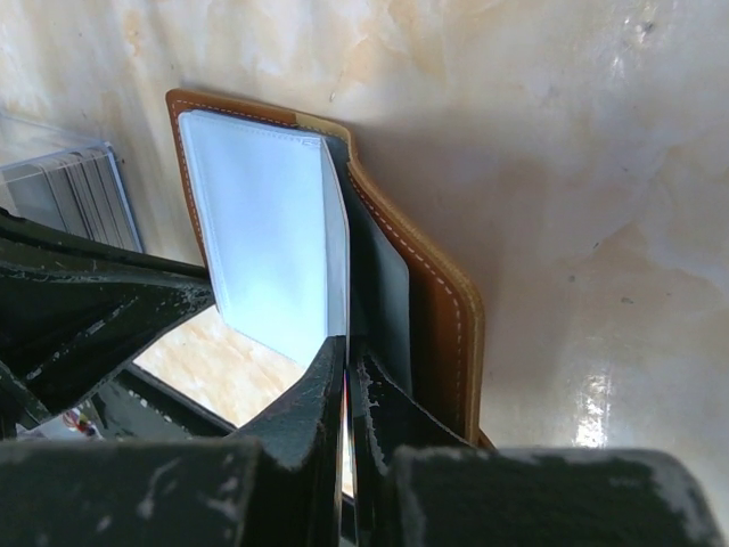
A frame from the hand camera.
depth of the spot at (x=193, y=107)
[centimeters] 17.3
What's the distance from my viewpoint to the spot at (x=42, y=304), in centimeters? 17.2
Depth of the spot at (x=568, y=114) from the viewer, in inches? 4.0
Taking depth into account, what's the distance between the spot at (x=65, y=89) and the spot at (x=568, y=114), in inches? 9.3
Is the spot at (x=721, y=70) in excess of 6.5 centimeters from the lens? Yes
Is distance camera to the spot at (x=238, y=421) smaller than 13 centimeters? No
